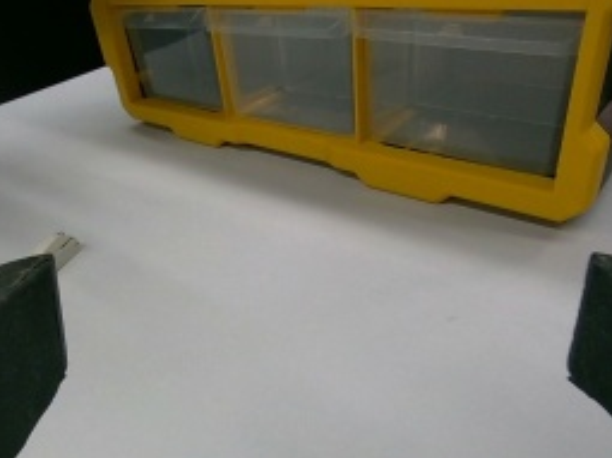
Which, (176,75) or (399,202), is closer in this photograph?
(399,202)

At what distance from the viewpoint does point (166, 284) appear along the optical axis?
0.275 m

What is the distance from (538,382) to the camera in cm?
20.0

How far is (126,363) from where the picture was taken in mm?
228

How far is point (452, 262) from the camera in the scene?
0.872ft

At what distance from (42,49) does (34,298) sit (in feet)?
3.871

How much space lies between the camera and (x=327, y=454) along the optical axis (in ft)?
0.598

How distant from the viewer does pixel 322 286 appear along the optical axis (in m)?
0.260

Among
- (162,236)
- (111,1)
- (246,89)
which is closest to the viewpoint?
(162,236)

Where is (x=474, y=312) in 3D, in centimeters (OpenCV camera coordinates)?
(7.4, 3.7, 23.5)

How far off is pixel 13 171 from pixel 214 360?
0.309 m

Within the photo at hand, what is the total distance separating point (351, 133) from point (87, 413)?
9.02 inches

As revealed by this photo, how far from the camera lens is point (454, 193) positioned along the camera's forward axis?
11.91 inches

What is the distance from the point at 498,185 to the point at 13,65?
1.068m

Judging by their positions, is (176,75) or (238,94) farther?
(176,75)

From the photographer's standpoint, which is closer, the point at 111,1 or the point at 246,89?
the point at 246,89

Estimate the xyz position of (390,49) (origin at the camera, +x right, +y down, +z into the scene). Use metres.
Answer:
(0.047, -0.102, 0.300)

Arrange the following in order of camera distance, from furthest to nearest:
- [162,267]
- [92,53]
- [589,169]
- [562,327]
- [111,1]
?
[92,53] > [111,1] > [162,267] > [589,169] > [562,327]

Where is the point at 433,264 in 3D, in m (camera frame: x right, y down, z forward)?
(0.063, 0.018, 0.266)

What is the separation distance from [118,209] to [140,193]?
2.3 cm

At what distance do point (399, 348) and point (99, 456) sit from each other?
126 mm

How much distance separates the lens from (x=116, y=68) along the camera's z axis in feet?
1.512

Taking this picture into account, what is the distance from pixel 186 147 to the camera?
0.427 m
